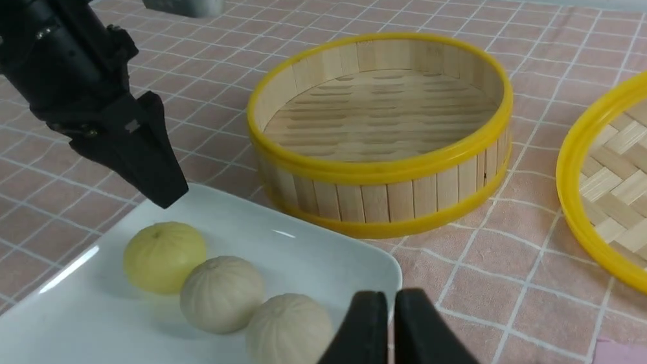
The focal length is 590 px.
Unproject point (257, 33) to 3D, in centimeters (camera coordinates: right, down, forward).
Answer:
(-8.8, -19.8, 79.3)

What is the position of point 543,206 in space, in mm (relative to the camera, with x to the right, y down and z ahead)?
(172, 19, 449)

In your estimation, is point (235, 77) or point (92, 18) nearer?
point (92, 18)

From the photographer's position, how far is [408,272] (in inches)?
16.37

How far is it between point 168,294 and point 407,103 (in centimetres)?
27.1

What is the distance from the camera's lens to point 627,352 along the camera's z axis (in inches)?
11.95

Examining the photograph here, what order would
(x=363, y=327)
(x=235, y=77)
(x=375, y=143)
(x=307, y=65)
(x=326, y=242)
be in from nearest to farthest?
(x=363, y=327) → (x=326, y=242) → (x=375, y=143) → (x=307, y=65) → (x=235, y=77)

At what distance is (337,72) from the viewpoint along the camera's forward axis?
59.0cm

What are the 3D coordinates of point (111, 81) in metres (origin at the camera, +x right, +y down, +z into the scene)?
(-0.123, -0.059, 0.352)

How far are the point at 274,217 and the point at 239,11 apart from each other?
494mm

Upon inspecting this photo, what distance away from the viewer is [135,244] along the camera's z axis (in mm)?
422

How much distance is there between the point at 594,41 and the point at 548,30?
5.8cm

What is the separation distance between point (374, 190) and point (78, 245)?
25.5 centimetres

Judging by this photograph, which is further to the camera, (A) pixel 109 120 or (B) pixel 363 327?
(A) pixel 109 120

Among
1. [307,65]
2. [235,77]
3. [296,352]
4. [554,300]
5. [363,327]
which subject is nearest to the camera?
[363,327]

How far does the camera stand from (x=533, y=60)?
633 millimetres

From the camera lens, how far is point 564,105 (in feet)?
1.822

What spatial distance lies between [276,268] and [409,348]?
1.128 feet

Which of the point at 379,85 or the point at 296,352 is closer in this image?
the point at 296,352

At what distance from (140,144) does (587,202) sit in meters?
0.322

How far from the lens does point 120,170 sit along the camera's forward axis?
36.9 centimetres

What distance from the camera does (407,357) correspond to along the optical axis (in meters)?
0.092

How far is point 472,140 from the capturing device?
1.389 feet
